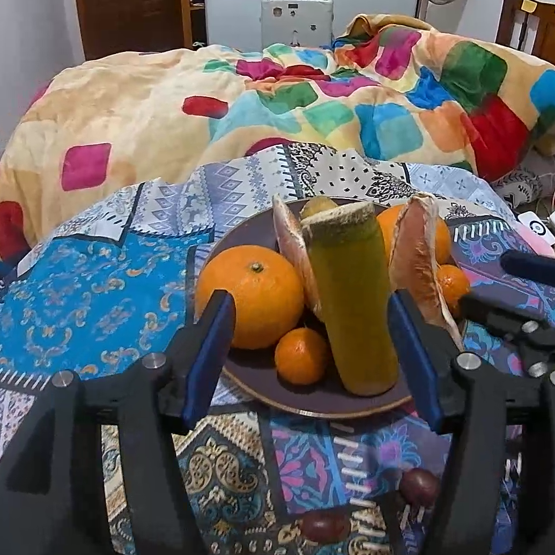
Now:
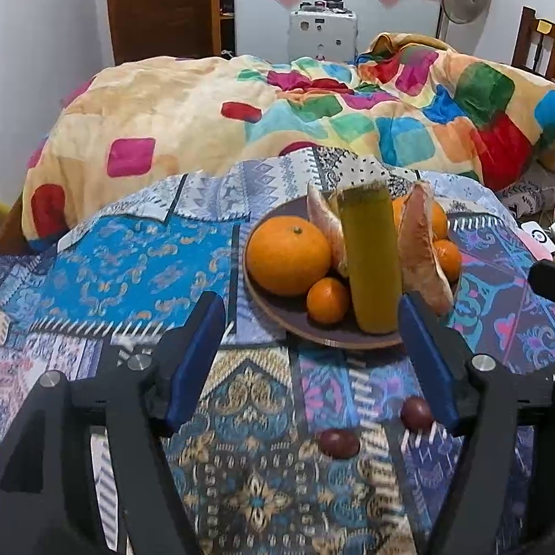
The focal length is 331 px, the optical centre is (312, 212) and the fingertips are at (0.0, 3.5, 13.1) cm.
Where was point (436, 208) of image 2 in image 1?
[438, 226]
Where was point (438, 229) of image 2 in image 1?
[441, 251]
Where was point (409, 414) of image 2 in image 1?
[409, 488]
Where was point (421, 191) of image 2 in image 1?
[420, 208]
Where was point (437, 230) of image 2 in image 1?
[440, 254]
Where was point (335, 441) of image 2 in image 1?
[321, 527]
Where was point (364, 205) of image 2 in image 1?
[343, 245]
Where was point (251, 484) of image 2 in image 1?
out of view
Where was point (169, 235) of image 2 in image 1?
[118, 263]
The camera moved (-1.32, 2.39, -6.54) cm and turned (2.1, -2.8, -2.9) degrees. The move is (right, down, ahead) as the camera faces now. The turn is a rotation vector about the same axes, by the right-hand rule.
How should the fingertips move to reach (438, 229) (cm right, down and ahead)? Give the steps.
Same point in image 1: (441, 251)
Lens distortion: small
Corrected for the turn = (441, 251) rotated by (-2.1, 2.8, 2.9) degrees = (458, 271)
Disparity in y = 271 - 229 = 42 px
Pixels from centre = 271 - 212 = 59 px
Depth = (focal length * move down - pixels from centre * move ahead) / disparity = (331 * 2.39 - 59 * (-6.54)) / 42 = (791.09 - (-385.86)) / 42 = 1176.95 / 42 = 28.0 cm
Right of the camera: about 11.3 cm
Down from the camera: about 1.5 cm
From the fingertips = (right, down, depth) - fingertips = (11.3, 1.5, 28.0) - (0.0, 3.5, 13.1) = (11.3, -2.0, 14.9) cm
Is that point where the fingertips would close? no
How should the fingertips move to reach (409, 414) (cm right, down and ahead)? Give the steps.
Same point in image 1: (409, 488)
Lens distortion: too large to triangulate
Depth by eye: about 18.0 cm
Right of the camera: about 6.3 cm
Down from the camera: about 13.2 cm
From the fingertips = (right, down, depth) - fingertips = (6.3, 13.2, 18.0) - (0.0, 3.5, 13.1) = (6.3, 9.7, 4.9) cm
Is that point where the fingertips would close? no
